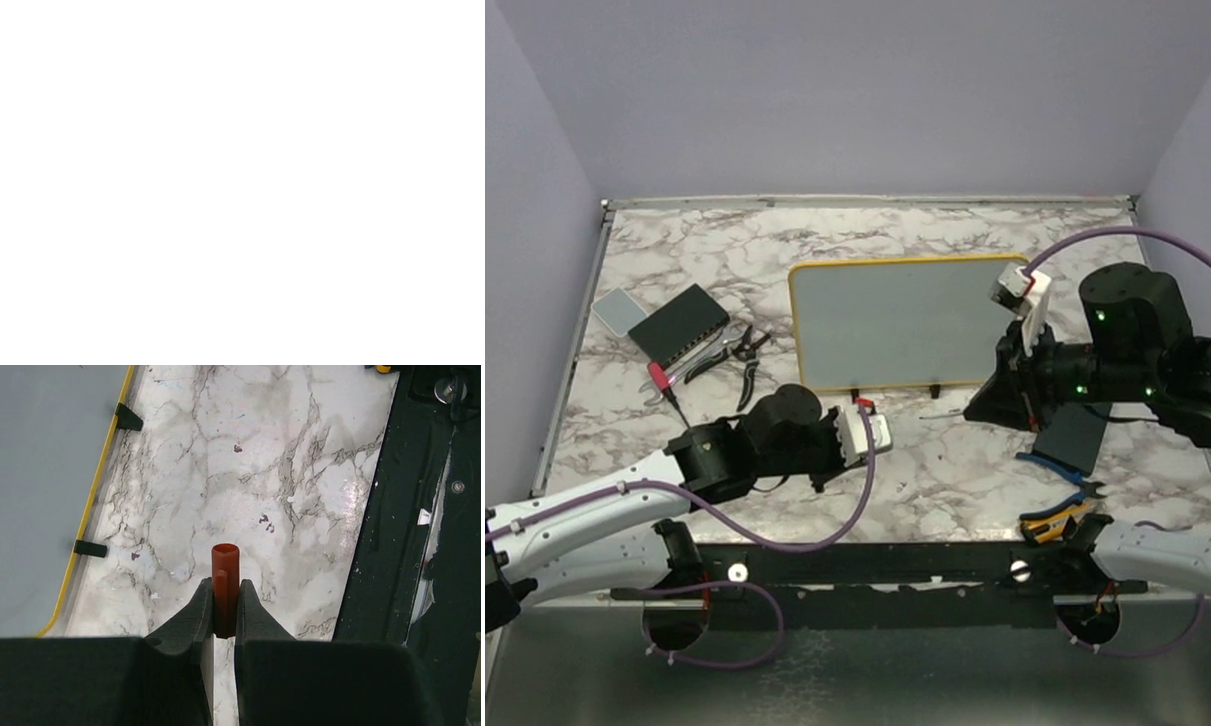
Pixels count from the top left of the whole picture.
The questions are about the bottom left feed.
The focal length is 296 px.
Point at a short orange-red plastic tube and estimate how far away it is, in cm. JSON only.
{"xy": [224, 562], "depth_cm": 11.1}
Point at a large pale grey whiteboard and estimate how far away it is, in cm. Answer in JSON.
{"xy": [52, 448], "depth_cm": 24.6}
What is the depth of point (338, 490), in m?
0.291
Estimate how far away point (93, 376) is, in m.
0.267
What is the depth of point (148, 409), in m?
0.318
